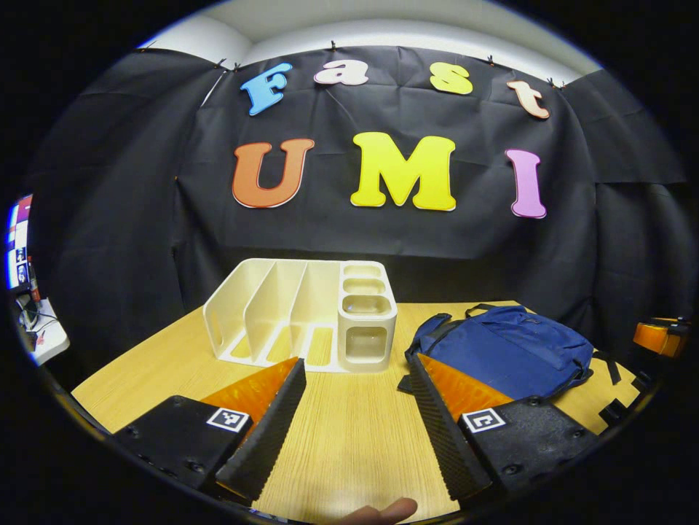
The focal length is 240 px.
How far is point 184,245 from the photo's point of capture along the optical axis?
0.74m

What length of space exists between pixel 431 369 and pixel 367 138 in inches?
30.18

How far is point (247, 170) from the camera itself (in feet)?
2.30

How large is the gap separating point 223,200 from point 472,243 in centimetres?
87.8

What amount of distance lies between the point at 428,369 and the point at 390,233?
62.8 centimetres

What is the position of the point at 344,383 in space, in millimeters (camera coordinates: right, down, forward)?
(-13, 238, 348)

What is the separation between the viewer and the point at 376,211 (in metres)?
0.72

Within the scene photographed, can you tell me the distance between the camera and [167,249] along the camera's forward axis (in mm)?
687

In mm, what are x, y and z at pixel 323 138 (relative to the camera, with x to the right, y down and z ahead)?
(-95, -480, 679)

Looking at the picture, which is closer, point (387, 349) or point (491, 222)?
point (387, 349)

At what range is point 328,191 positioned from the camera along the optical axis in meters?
0.71

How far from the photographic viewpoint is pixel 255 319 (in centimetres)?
41.1

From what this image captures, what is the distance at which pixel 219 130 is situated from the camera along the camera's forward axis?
2.174ft

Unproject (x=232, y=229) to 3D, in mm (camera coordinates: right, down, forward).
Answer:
(-417, -134, 739)

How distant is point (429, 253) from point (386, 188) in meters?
0.27

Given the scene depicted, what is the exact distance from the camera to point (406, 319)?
2.066 feet

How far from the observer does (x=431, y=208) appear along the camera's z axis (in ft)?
2.25

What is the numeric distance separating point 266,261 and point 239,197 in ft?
1.19

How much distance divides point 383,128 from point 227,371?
2.860 ft

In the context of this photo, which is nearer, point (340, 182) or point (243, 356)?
point (243, 356)
